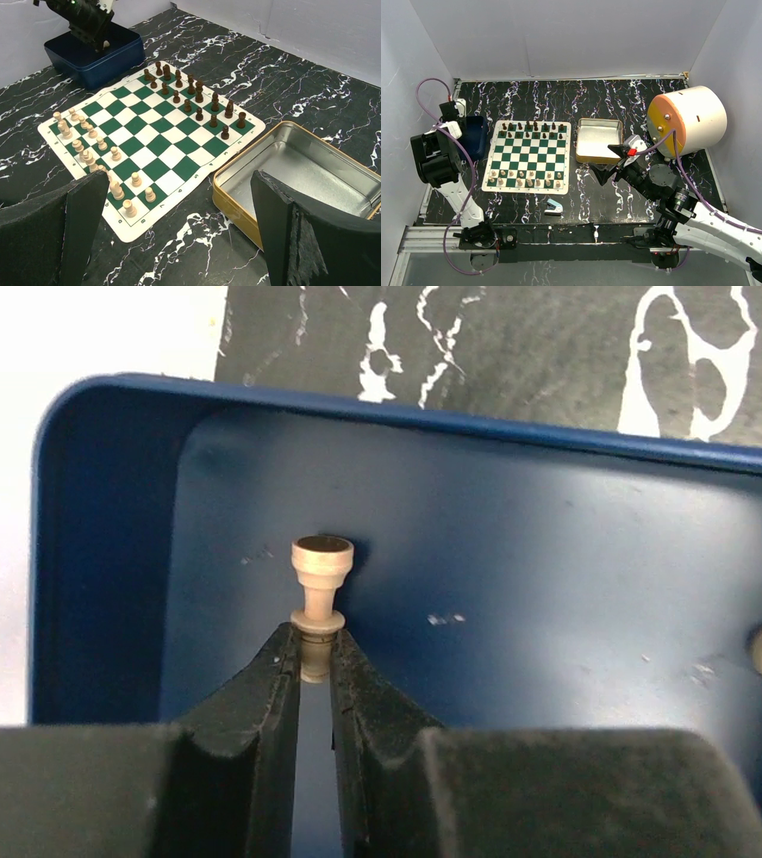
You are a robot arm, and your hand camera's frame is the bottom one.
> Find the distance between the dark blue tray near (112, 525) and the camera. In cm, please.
approx. 12.9 centimeters
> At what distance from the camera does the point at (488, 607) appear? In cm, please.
approx. 14.3 centimeters
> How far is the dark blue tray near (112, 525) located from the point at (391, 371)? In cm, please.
approx. 8.6 centimeters
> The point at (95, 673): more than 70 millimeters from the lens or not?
yes
